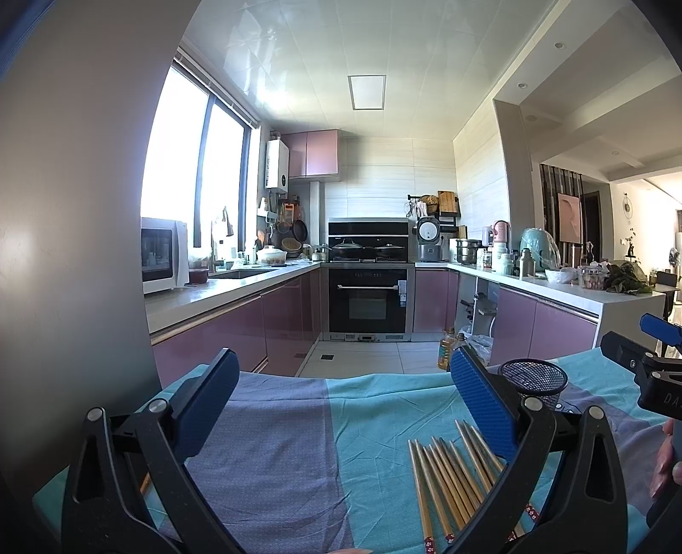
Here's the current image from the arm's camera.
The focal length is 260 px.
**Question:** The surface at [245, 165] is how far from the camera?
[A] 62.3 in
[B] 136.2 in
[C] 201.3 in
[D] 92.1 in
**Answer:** [D] 92.1 in

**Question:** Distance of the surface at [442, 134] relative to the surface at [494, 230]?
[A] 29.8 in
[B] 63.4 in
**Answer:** [B] 63.4 in

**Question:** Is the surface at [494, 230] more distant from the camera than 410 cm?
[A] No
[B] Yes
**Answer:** [A] No

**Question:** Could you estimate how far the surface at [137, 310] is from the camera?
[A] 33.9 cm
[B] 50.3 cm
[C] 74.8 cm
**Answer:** [A] 33.9 cm

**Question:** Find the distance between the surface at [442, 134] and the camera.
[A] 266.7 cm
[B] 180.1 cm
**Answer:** [A] 266.7 cm

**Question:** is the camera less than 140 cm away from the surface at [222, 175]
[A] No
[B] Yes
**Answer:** [A] No

